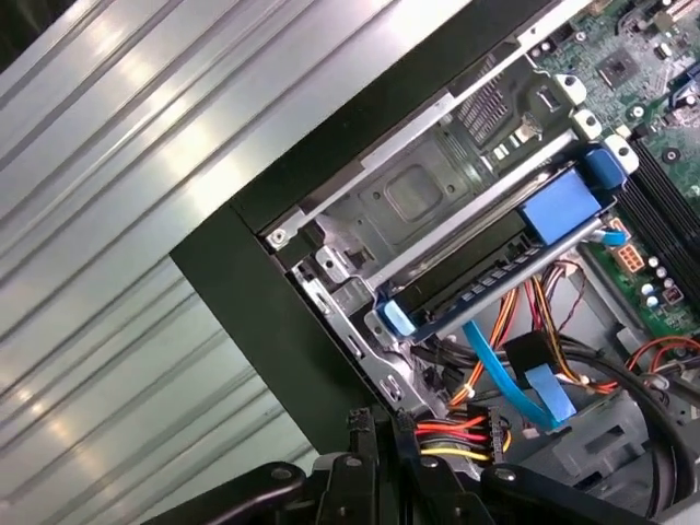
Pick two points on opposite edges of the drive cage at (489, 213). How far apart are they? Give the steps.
Actual size ≈ 13.8 cm
Opposite edges: (334, 336), (601, 126)
Apparent size = sqrt((601 - 334)^2 + (336 - 126)^2) = 340 px
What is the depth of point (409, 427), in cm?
14.1
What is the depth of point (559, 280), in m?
0.323
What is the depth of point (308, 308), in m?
0.178
